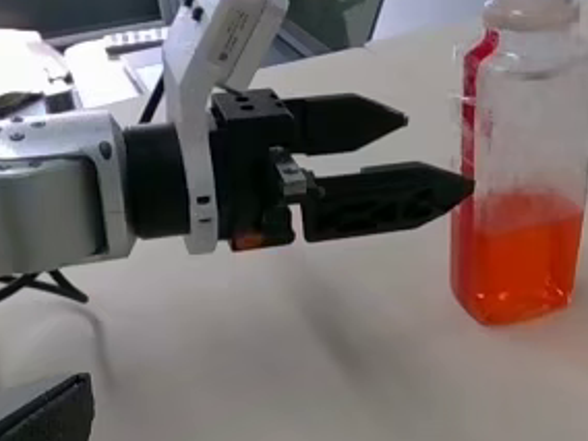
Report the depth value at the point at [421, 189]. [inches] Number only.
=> 13.7
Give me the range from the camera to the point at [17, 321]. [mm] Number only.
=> 438
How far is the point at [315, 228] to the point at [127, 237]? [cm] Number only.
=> 7.9
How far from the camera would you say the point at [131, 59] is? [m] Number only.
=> 1.105
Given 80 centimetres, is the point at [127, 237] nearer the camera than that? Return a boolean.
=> True
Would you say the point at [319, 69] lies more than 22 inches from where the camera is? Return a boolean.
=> True
